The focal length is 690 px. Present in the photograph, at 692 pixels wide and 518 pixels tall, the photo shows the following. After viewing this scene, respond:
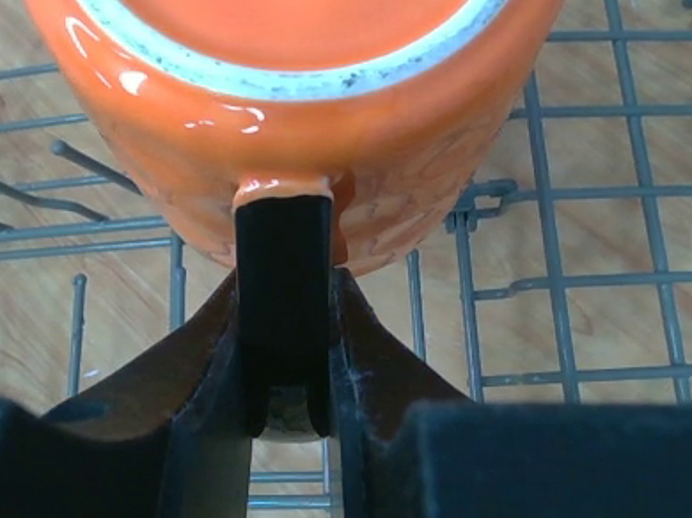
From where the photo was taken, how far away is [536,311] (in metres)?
0.27

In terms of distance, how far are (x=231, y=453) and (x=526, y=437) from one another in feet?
0.22

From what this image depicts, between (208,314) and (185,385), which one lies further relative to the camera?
(208,314)

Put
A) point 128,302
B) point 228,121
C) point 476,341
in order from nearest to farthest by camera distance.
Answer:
point 228,121 → point 476,341 → point 128,302

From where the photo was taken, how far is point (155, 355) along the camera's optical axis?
0.314 feet

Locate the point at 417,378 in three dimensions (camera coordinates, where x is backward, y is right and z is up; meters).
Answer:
(-0.089, 0.009, -0.015)

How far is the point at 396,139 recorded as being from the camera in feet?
0.29

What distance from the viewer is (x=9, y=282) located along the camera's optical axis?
1.026 feet

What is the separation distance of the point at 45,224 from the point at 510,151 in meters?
0.21

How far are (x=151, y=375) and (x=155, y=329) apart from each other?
216 mm

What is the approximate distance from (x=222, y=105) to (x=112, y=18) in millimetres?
18

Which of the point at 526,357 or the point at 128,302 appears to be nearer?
the point at 526,357

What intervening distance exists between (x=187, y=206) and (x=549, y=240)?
0.416 ft

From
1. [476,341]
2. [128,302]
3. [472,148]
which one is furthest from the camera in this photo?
[128,302]

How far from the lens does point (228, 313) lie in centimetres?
11.4

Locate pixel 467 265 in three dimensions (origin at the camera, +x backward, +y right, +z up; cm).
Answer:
(-24.9, 4.3, -0.2)

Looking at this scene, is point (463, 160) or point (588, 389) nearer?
point (463, 160)

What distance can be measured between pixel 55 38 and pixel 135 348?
22.8cm

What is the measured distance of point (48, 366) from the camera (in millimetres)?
302

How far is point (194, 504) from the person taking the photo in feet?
0.23

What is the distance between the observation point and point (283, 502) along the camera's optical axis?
26.0cm

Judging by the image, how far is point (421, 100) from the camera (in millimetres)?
85

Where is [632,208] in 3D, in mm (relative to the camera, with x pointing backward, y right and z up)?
(-269, 111, 20)
